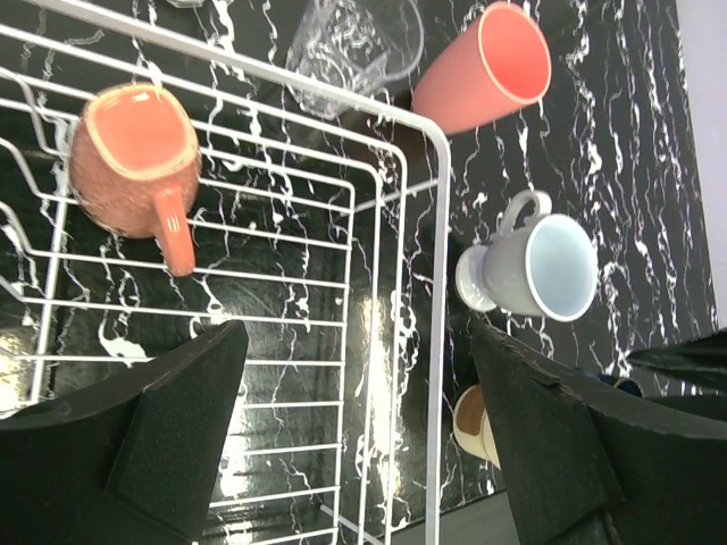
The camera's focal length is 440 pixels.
<question>Say the depth of point column 470, row 362. Measure in mm. Format: JSON</question>
<answer>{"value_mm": 424}</answer>
<question>Can you tell me which is farther away, point column 206, row 305 or point column 692, row 294? Format: JSON</question>
<answer>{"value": "point column 692, row 294"}</answer>
<question>hey which is further back, point column 378, row 451 or point column 150, row 302
Format: JSON</question>
<answer>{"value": "point column 378, row 451"}</answer>
<question>Is point column 674, row 75 more than 300 mm from where the picture was taken? Format: JSON</question>
<answer>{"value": true}</answer>
<question>I want to know how far point column 206, row 305 is from point column 470, row 362. Measure in mm. Format: JSON</question>
<answer>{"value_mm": 249}</answer>
<question>I want to know how far point column 150, row 302 is from point column 310, row 105. Measure in mm. Format: JSON</question>
<answer>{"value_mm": 200}</answer>
<question>I need the actual distance from point column 674, row 75 to point column 692, row 294, not the on-screen one. Measure in mm. Format: JSON</question>
<answer>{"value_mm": 333}</answer>
<question>What depth would a depth sensor at the camera report for point column 310, row 105 in mm? Format: JSON</question>
<answer>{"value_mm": 365}</answer>
